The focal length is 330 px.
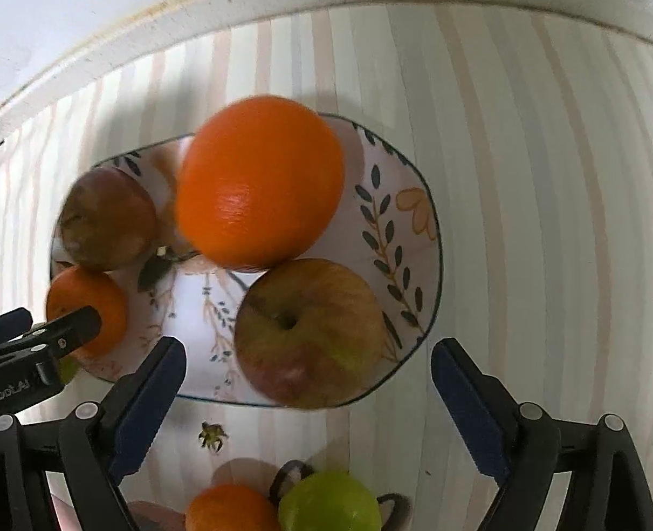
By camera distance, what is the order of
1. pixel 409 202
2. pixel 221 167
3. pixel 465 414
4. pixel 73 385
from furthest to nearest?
pixel 73 385
pixel 409 202
pixel 221 167
pixel 465 414

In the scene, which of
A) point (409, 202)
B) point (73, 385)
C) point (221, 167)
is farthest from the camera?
point (73, 385)

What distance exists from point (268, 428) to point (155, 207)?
16.5 centimetres

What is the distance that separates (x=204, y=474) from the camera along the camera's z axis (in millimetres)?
198

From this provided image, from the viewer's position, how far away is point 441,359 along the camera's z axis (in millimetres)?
103

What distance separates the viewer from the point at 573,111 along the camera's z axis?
6.74 inches

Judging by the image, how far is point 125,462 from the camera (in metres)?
0.06

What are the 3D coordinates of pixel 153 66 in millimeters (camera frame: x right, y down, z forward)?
(-151, -175, 226)

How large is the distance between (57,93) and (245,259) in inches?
12.98

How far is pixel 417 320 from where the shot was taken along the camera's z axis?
0.521 feet

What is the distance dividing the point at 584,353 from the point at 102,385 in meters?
0.36

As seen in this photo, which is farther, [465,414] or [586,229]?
[586,229]

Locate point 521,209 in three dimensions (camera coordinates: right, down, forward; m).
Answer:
(0.120, -0.032, 0.177)

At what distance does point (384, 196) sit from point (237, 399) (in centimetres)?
13.6

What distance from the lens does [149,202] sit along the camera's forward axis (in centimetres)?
18.1

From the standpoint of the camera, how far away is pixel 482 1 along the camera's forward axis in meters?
0.18

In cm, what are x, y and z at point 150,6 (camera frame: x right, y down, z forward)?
(-14.1, -21.0, 18.1)

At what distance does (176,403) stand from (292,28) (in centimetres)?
29.1

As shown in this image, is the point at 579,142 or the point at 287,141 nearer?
the point at 287,141

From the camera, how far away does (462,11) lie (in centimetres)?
18.7

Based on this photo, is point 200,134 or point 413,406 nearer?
point 200,134

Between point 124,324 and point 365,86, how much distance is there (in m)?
0.23

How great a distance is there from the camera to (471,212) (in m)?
0.18
